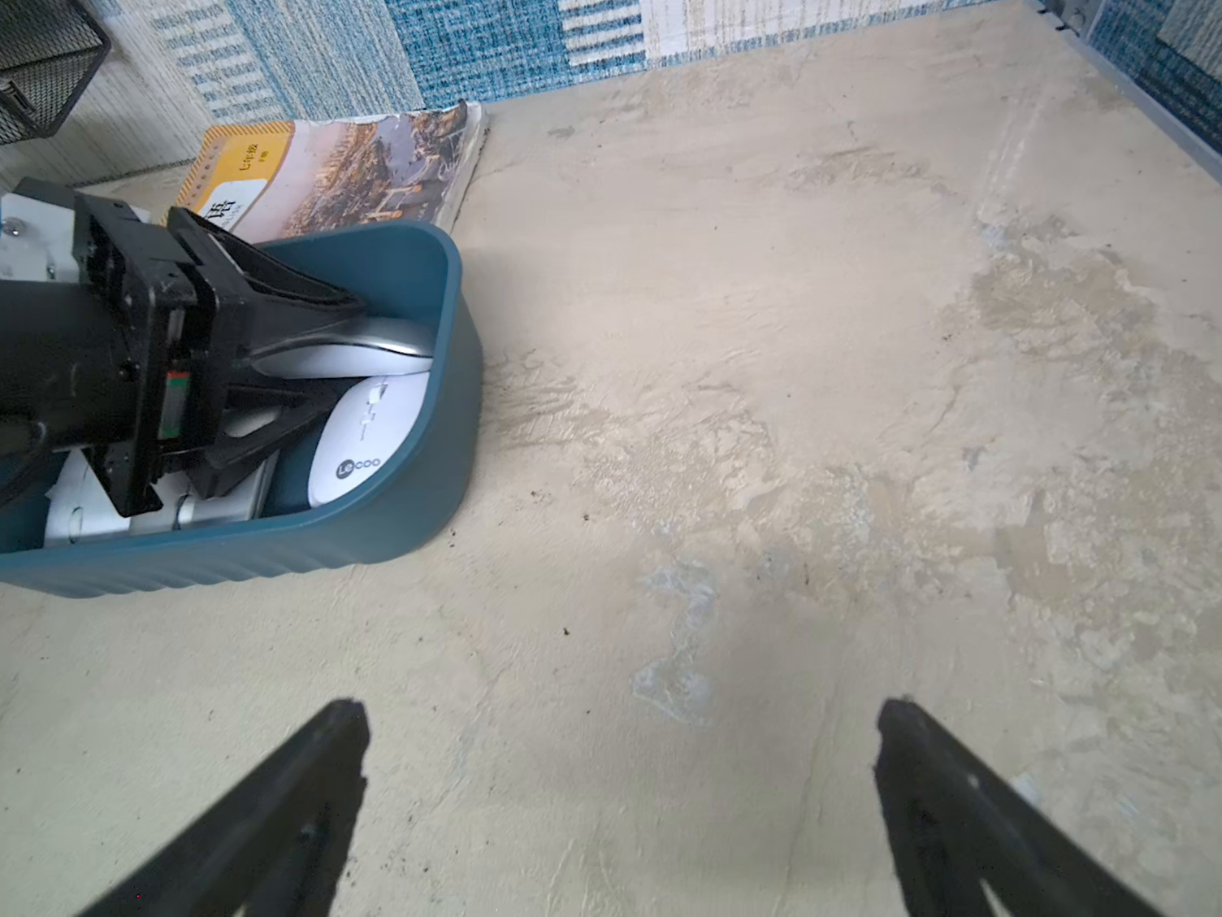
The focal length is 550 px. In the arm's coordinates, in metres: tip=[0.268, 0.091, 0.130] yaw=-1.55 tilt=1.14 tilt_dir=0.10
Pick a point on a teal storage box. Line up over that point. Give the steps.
Teal storage box: pixel (394, 261)
Spot straight below the gripper: (681, 813)
Offset right in the picture ≈ -0.135 m
Offset up in the picture ≈ 0.227 m
Picture right, in the arm's axes = (cos(yaw), sin(yaw)) = (cos(-1.55), sin(-1.55)) = (0.021, -1.000)
Picture up, in the arm's axes = (-sin(yaw), cos(yaw)) = (1.000, 0.021)
Move = offset right × picture right + offset up × picture up = -0.135 × (0.021, -1.000) + 0.227 × (1.000, 0.021) = (0.224, 0.140) m
Goal = tip + move = (0.268, 0.091) + (0.224, 0.140) = (0.492, 0.231) m
Length of the move = √(0.224² + 0.140²) = 0.264 m
Lined up already (within 0.02 m)? 0.264 ≥ 0.02, so no
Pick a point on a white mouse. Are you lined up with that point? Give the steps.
White mouse: pixel (372, 420)
Spot straight below the gripper: (681, 813)
Offset right in the picture ≈ -0.131 m
Offset up in the picture ≈ 0.140 m
Picture right, in the arm's axes = (cos(yaw), sin(yaw)) = (cos(-1.55), sin(-1.55)) = (0.021, -1.000)
Picture up, in the arm's axes = (-sin(yaw), cos(yaw)) = (1.000, 0.021)
Move = offset right × picture right + offset up × picture up = -0.131 × (0.021, -1.000) + 0.140 × (1.000, 0.021) = (0.137, 0.134) m
Goal = tip + move = (0.268, 0.091) + (0.137, 0.134) = (0.405, 0.225) m
Length of the move = √(0.137² + 0.134²) = 0.192 m
Lined up (within 0.02 m)? 0.192 ≥ 0.02, so no
